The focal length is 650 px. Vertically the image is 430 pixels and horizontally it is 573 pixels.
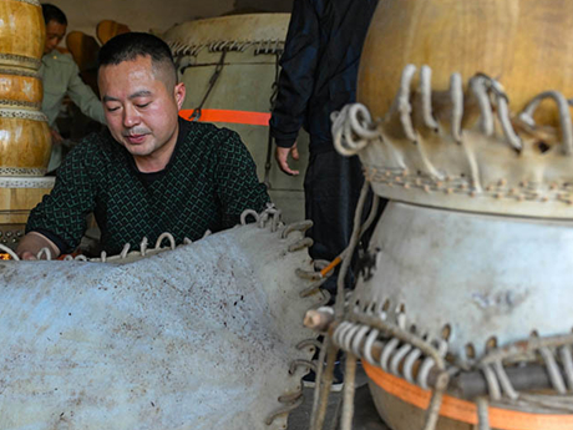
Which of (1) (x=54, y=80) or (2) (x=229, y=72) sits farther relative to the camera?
(1) (x=54, y=80)

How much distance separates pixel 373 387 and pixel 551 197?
1.34ft

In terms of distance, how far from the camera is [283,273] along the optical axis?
4.54 ft

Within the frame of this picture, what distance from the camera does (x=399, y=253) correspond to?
0.89 m

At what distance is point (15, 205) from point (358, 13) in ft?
4.76

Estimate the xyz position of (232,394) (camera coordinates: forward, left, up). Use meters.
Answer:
(1.26, 0.10, -0.35)

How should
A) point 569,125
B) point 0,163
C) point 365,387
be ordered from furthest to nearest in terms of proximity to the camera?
point 0,163 > point 365,387 > point 569,125

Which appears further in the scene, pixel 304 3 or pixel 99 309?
pixel 304 3

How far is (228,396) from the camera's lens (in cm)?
126

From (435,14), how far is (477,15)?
0.06 metres

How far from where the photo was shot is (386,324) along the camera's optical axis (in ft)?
2.74

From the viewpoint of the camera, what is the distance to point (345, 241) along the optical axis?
2573mm

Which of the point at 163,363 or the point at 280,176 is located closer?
the point at 163,363

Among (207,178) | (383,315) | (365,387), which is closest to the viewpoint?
(383,315)

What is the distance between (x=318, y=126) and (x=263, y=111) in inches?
34.8

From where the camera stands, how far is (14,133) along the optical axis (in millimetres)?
2279

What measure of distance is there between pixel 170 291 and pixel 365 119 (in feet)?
2.09

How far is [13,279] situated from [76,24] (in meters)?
7.44

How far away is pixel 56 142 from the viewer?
3763mm

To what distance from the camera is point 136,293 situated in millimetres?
1327

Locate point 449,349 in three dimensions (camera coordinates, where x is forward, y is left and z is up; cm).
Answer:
(79, -20, -16)

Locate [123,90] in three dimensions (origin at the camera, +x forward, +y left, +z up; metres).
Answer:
(1.73, 0.43, 0.33)

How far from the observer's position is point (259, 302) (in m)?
1.37
